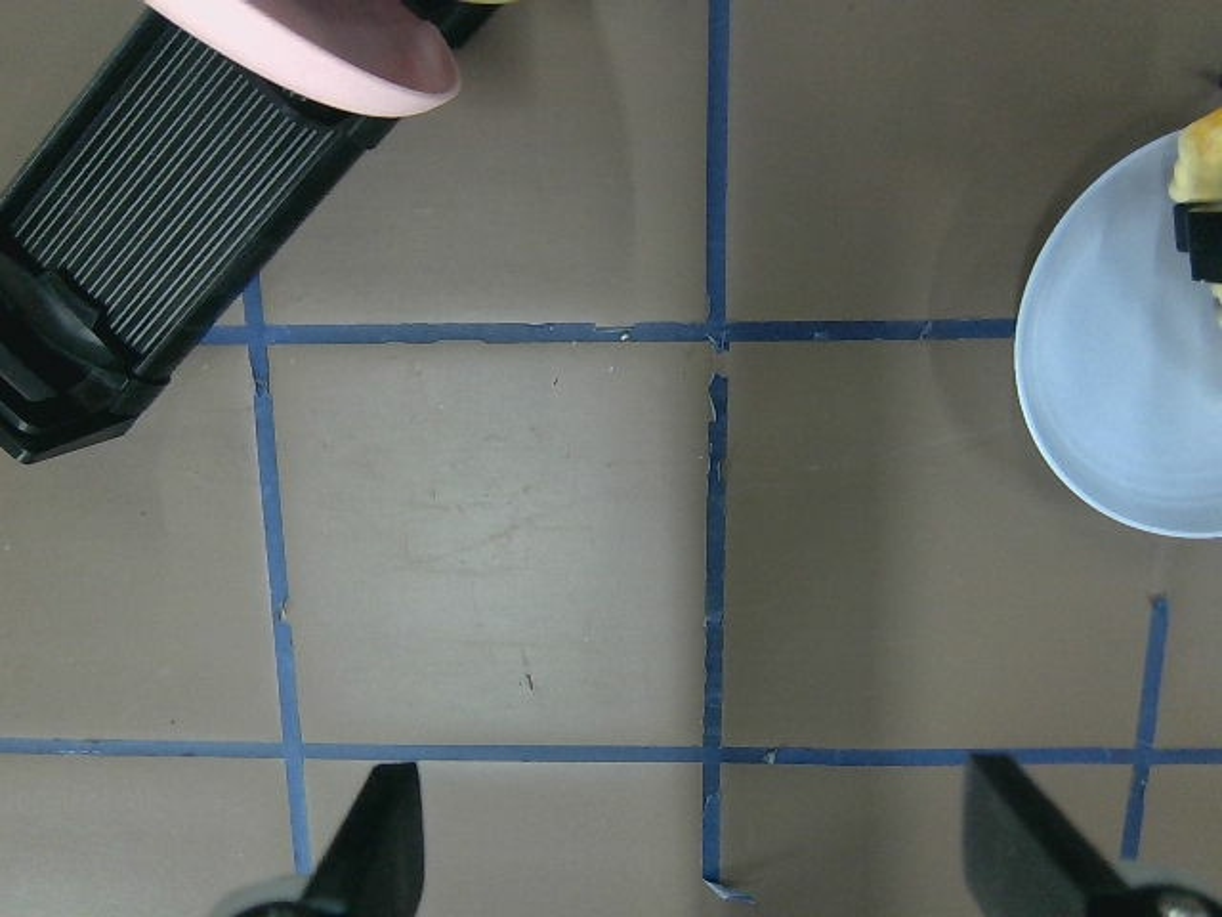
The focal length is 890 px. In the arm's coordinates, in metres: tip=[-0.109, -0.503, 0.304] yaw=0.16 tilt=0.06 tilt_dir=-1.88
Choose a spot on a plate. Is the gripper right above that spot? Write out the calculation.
Plate: pixel (1117, 339)
Spot straight below the gripper: (659, 472)
Error right in the picture ≈ 0.230 m
Error up in the picture ≈ 0.064 m
Picture right, in the arm's axes = (cos(yaw), sin(yaw)) = (cos(0.16), sin(0.16)) = (0.987, 0.159)
Picture up, in the arm's axes = (-sin(yaw), cos(yaw)) = (-0.159, 0.987)
Move = error right × picture right + error up × picture up = 0.230 × (0.987, 0.159) + 0.064 × (-0.159, 0.987) = (0.217, 0.100) m
New position = tip + move = (-0.109, -0.503) + (0.217, 0.100) = (0.108, -0.403) m
Distance to move = √(0.217² + 0.100²) = 0.239 m
Lined up (within 0.02 m)? 0.239 ≥ 0.02, so no
